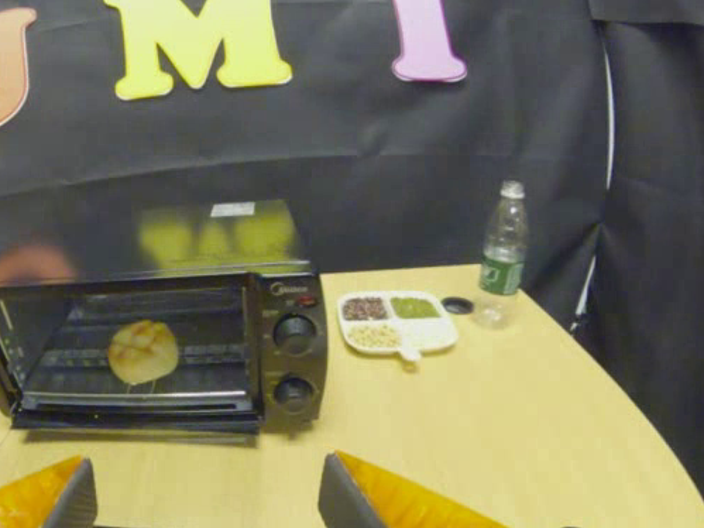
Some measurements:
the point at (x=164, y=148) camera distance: 78.4 centimeters
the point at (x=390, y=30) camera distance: 81.8 centimeters
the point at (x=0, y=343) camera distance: 33.0 centimeters
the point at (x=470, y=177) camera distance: 94.1 centimeters
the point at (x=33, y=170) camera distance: 69.4 centimeters
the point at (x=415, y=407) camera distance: 47.7 centimeters
